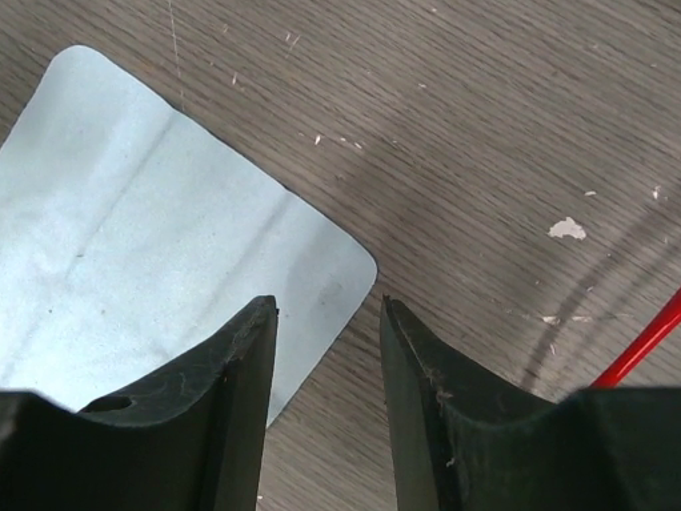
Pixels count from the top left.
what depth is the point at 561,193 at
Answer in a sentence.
The range from the camera to the point at 561,193 is 160 millimeters.
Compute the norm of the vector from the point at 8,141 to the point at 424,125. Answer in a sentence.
The direct distance between the point at 8,141 and the point at 424,125 works out to 148 millimeters.
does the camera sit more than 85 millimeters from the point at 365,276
yes
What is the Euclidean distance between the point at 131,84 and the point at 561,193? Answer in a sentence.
The direct distance between the point at 131,84 and the point at 561,193 works out to 146 millimeters.
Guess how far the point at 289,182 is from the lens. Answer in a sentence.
The point at 289,182 has a depth from the camera of 172 millimeters.
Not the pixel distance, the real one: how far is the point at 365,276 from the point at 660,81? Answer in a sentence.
The point at 365,276 and the point at 660,81 sit about 105 millimeters from each other.
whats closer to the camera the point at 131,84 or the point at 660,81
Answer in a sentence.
When the point at 131,84 and the point at 660,81 are compared by distance to the camera, the closer is the point at 660,81.
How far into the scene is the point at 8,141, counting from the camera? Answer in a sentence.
Relative to the camera, the point at 8,141 sits at a depth of 185 millimeters.
